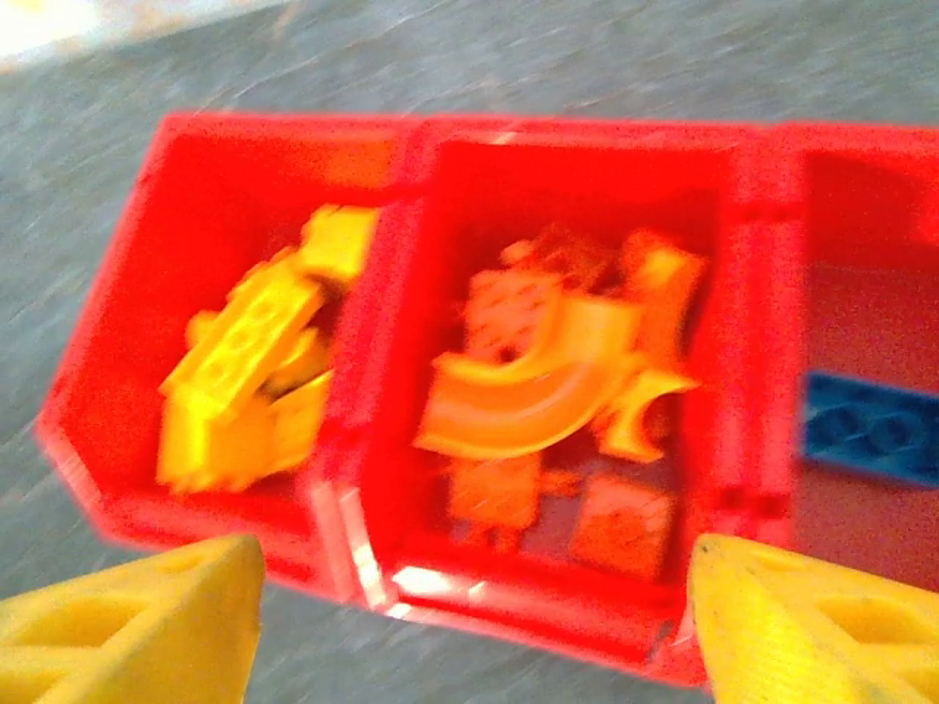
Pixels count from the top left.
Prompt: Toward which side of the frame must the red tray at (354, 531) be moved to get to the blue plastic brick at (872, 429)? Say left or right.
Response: right

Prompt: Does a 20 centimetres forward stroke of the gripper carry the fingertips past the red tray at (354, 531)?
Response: Yes.

